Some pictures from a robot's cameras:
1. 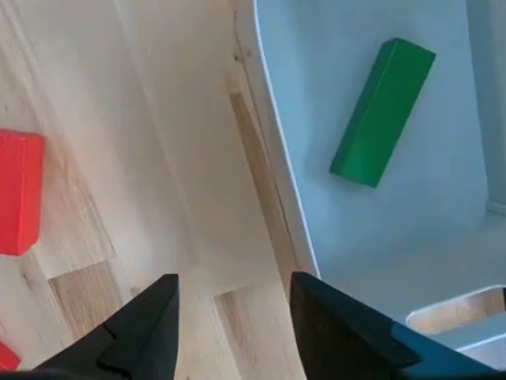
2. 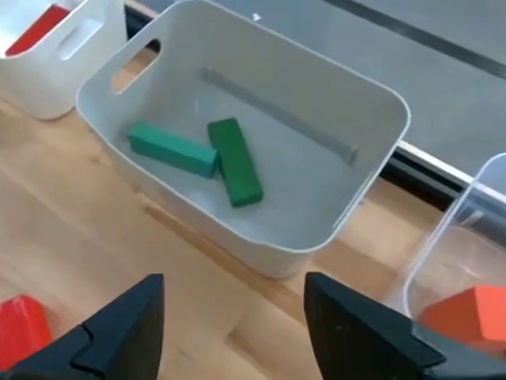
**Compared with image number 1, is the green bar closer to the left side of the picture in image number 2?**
yes

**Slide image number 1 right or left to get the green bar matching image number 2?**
left

